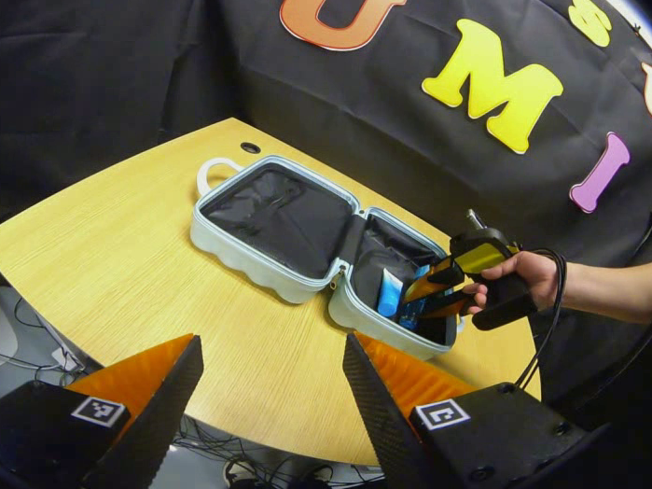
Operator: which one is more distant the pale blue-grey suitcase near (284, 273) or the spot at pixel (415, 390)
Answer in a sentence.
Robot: The pale blue-grey suitcase near (284, 273) sits farther back.
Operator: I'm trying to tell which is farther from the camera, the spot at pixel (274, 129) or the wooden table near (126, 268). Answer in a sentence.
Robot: My answer is the spot at pixel (274, 129).
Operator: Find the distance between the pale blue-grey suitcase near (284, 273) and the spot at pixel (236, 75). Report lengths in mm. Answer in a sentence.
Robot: The distance is about 674 mm.
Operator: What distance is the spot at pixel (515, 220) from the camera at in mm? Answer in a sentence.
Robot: The depth is 757 mm.
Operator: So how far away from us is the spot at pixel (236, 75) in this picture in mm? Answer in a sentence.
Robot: I'd say 654 mm.
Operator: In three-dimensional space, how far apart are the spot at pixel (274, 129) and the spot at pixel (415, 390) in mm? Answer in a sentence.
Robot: The distance is about 793 mm.
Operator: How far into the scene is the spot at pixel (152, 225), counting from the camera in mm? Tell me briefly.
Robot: About 349 mm.
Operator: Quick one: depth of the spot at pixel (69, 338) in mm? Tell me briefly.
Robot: Roughly 194 mm from the viewpoint.
